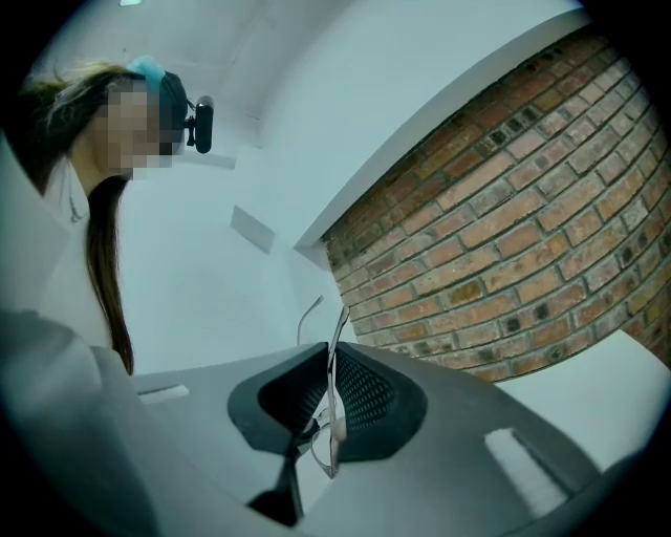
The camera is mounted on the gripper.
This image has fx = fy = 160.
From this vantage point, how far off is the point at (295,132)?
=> 0.621 m
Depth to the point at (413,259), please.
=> 0.443 m
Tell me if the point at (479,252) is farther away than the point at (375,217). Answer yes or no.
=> No
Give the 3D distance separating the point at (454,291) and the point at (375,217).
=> 0.343 m
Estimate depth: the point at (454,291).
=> 0.357 m
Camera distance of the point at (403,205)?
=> 0.458 m
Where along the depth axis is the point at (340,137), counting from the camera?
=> 0.420 m
